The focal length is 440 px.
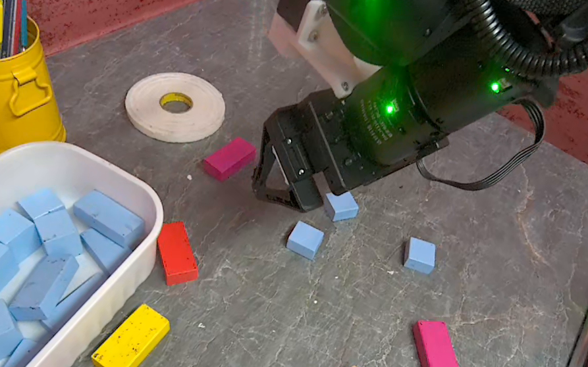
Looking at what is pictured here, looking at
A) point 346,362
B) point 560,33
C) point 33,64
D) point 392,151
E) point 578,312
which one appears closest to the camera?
point 560,33

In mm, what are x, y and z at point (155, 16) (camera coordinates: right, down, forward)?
(-218, -239, 740)

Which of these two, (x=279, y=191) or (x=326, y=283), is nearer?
(x=279, y=191)

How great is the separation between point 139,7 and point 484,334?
2.149ft

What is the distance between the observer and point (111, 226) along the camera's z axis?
0.405 metres

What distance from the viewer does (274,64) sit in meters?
0.706

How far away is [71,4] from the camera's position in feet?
2.096

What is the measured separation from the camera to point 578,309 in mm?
479

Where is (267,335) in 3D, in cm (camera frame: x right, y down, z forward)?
(-2.5, 13.1, 39.0)

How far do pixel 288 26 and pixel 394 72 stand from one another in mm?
94

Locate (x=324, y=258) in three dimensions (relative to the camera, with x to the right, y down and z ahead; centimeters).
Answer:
(3.2, 7.7, 46.4)

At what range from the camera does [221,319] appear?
394mm

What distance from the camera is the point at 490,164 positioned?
2.065ft

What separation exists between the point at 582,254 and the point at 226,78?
50.9 cm

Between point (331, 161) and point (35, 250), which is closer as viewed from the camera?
point (331, 161)

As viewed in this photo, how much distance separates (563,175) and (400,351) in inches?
15.75

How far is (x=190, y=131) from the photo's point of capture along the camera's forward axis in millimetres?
553

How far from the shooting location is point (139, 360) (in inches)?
13.74

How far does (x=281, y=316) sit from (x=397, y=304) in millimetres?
121

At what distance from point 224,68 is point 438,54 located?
465mm

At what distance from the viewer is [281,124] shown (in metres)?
0.308

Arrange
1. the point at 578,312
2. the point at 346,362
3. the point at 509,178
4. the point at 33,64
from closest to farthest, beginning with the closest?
the point at 346,362
the point at 33,64
the point at 578,312
the point at 509,178
